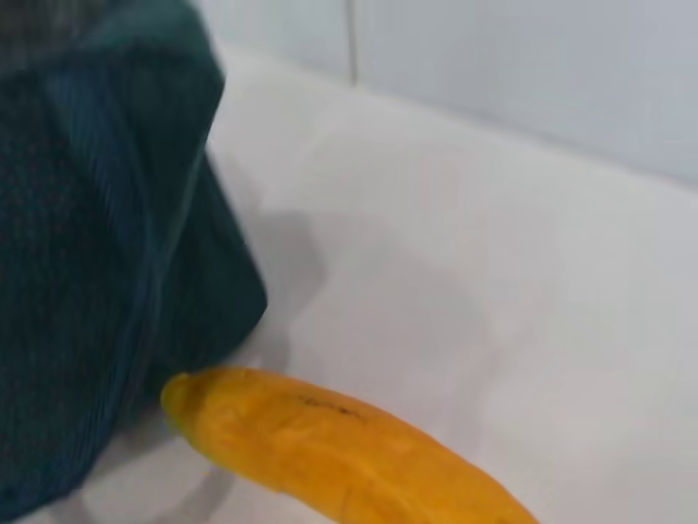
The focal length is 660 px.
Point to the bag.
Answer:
(98, 251)

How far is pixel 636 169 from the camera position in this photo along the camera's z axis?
382 millimetres

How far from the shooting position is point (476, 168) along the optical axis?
0.399m

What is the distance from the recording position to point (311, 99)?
1.503 ft

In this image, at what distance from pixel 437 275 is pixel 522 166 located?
101 millimetres

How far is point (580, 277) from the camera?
1.104 ft

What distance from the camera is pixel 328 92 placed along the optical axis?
1.499 feet

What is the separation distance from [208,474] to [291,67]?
29.6cm

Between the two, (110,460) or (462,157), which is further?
(462,157)

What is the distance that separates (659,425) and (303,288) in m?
0.179

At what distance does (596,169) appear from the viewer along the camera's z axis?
15.41 inches

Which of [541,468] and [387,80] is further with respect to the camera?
[387,80]

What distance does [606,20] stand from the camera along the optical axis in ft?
1.097

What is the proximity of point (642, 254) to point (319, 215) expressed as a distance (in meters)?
0.176

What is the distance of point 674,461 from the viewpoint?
27.0cm

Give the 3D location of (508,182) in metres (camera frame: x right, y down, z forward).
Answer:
(0.089, -0.048, 0.389)

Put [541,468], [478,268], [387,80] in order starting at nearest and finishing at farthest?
1. [541,468]
2. [478,268]
3. [387,80]

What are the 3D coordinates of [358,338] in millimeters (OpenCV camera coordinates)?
(1, 37, 326)

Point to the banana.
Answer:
[337, 448]
